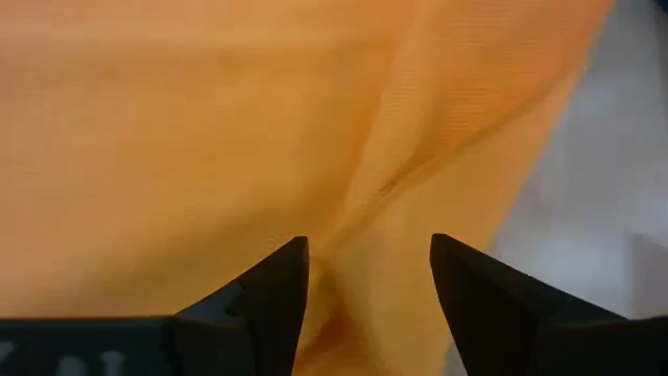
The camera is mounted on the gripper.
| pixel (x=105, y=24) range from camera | 5.2 in. |
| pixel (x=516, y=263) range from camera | 6.3 in. |
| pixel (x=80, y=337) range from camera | 1.4 in. |
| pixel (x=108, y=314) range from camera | 4.0 in. |
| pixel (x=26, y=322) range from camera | 1.4 in. |
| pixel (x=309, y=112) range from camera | 5.9 in. |
